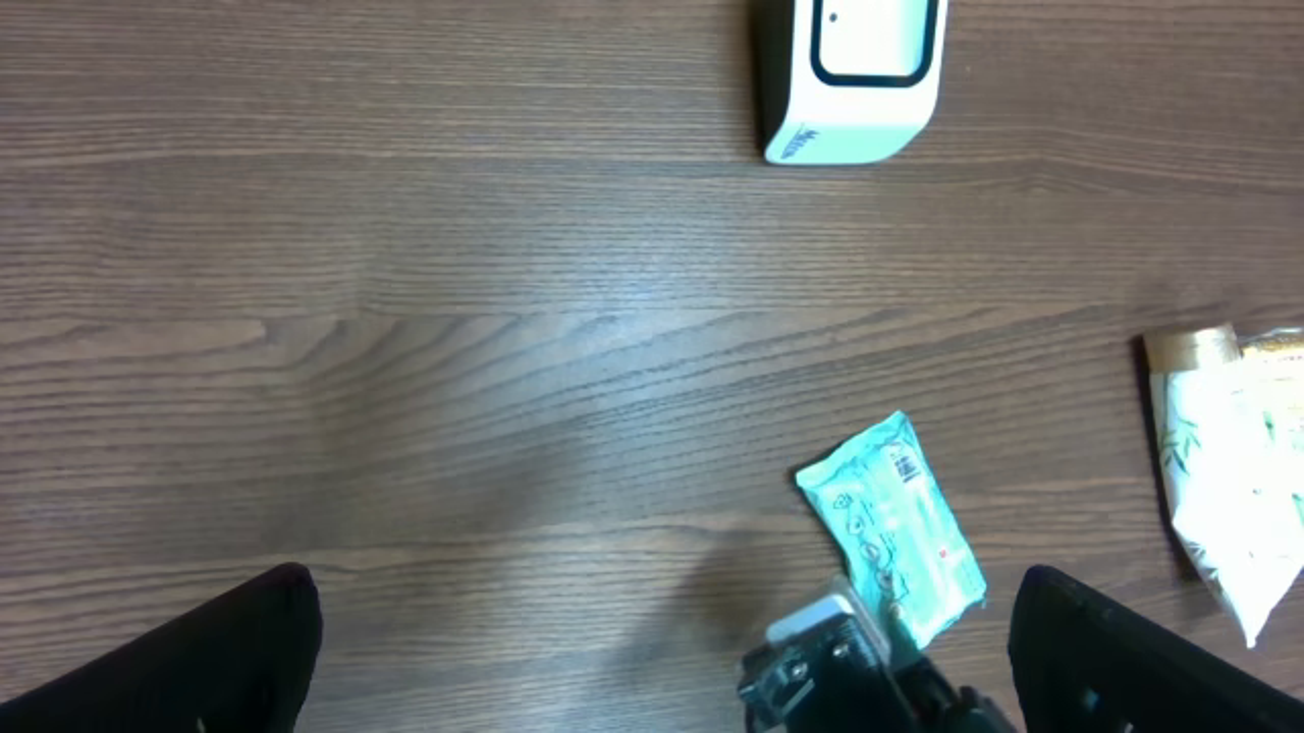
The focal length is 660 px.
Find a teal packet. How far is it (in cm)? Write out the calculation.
Pixel: (871, 489)
Endpoints: (848, 443), (947, 625)
Span in the image = sqrt((947 - 848)^2 + (625 - 443)^2) = 207 px
Real span ≈ 13.2 cm
Distance = focal length * real span / span in the image = 660 * 13.2 / 207 = 42.1 cm
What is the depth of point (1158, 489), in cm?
46.5
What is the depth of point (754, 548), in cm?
40.0
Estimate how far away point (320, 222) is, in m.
0.355
